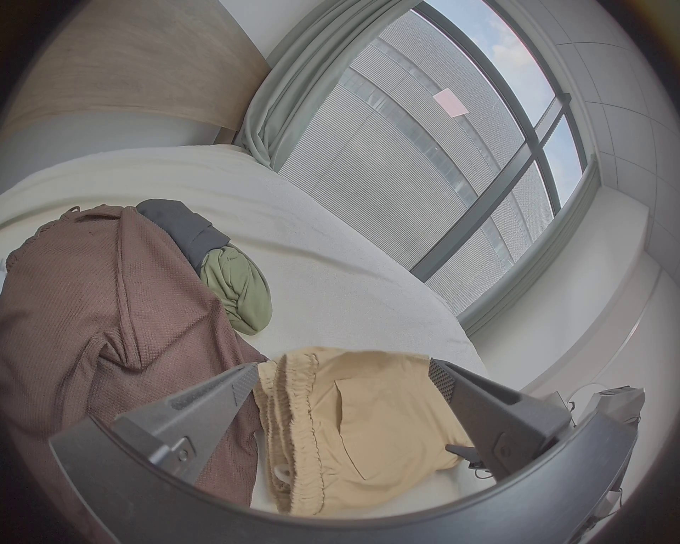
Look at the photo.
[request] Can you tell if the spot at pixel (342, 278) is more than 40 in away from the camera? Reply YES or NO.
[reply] NO
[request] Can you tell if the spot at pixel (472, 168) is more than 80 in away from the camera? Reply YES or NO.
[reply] NO
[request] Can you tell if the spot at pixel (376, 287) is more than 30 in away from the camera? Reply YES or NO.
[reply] NO
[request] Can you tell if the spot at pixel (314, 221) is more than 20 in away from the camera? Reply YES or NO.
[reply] YES
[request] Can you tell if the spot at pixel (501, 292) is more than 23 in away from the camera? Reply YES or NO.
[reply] YES
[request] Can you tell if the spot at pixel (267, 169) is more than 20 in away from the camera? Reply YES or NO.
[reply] YES
